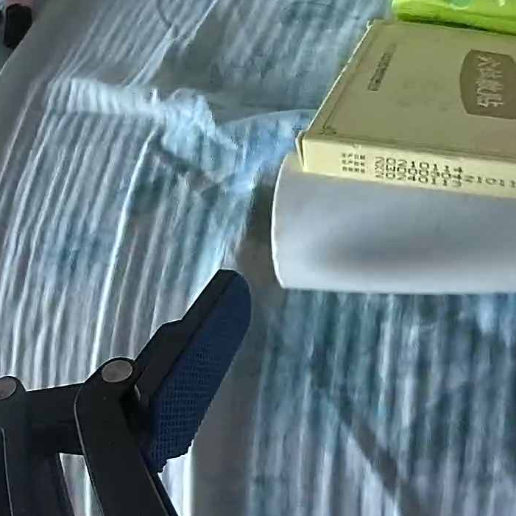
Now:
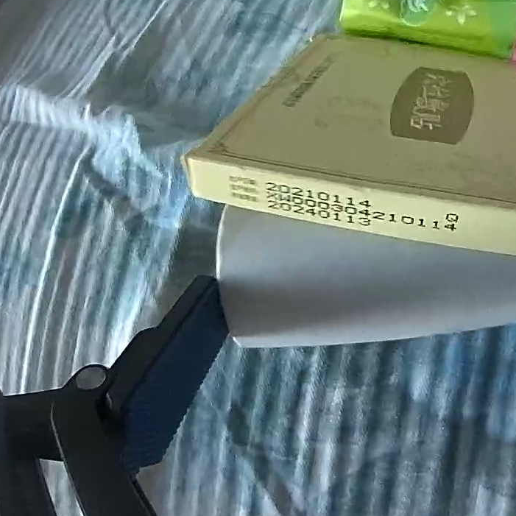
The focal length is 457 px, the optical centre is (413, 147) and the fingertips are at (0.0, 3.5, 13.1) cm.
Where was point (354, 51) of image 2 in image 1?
[411, 36]
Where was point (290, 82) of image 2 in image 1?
[366, 68]
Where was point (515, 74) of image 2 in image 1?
out of view
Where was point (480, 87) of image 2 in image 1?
out of view
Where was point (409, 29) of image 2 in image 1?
[455, 12]
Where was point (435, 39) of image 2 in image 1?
[478, 21]
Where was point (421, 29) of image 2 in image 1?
[466, 12]
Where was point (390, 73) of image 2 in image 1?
[448, 56]
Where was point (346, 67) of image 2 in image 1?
[409, 51]
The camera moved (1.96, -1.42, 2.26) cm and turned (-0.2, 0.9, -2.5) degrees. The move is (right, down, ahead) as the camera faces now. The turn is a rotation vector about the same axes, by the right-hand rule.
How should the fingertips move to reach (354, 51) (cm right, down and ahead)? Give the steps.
In image 1: (411, 36)
Lens distortion: small
Corrected for the turn = (411, 36) rotated by (0.2, -0.9, 2.5) degrees = (409, 34)
Shift in x = 409 - 354 = 55 px
Pixels from centre = 409 - 413 = -4 px
Depth = (focal length * move right - pixels from centre * move ahead) / shift = (457 * 1.96 - (-4) * 2.26) / 55 = (895.72 - (-9.04)) / 55 = 904.76 / 55 = 16.5 cm
Right of the camera = (x - centre x) * depth / focal length = (354 - 413) * 16.5 / 457 = -2.1 cm
Down from the camera = (y - centre y) * depth / focal length = (51 - 147) * 16.5 / 457 = -3.5 cm
From the fingertips = (right, down, depth) - fingertips = (-2.1, -3.5, 16.5) - (0.0, 3.5, 13.1) = (-2.1, -7.0, 3.4) cm
If I closed now, would that point be between the fingertips? no
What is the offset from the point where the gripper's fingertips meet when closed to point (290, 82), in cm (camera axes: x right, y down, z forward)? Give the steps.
In image 1: (366, 68)
Lens distortion: small
Corrected for the turn = (366, 68) rotated by (0.2, -0.9, 2.5) degrees = (362, 64)
Shift in x = 362 - 290 = 72 px
Pixels from centre = 362 - 413 = -51 px
Depth = (focal length * move right - pixels from centre * move ahead) / shift = (457 * 1.96 - (-51) * 2.26) / 72 = (895.72 - (-115.26)) / 72 = 1010.98 / 72 = 14.0 cm
Right of the camera ~ -3.9 cm
Down from the camera ~ -2.1 cm
From the fingertips = (right, down, depth) - fingertips = (-3.9, -2.1, 14.0) - (0.0, 3.5, 13.1) = (-3.9, -5.6, 0.9) cm
If I closed now, would that point be between the fingertips? no
